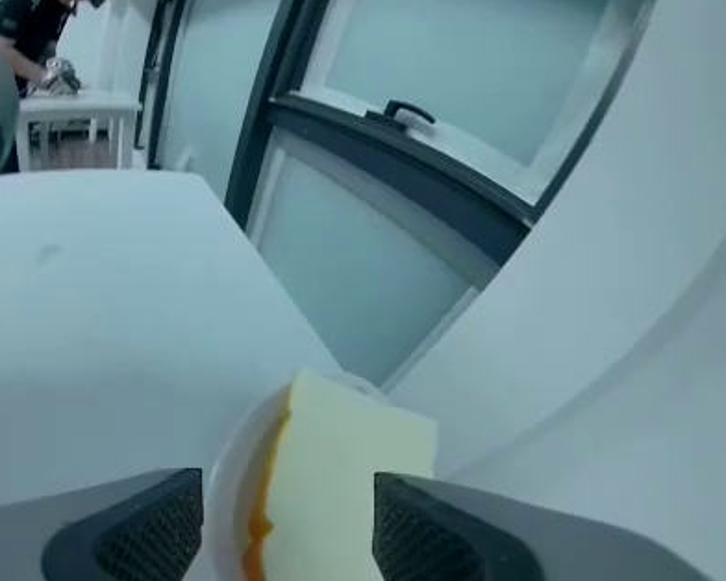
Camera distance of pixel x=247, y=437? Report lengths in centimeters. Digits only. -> 14.8
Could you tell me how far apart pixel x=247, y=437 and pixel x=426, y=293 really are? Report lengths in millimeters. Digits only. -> 549
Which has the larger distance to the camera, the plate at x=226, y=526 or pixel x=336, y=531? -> pixel x=336, y=531
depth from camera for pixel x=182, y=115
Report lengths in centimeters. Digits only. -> 146.8
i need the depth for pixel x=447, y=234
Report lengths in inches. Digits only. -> 23.5
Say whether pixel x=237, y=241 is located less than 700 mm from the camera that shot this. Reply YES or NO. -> YES
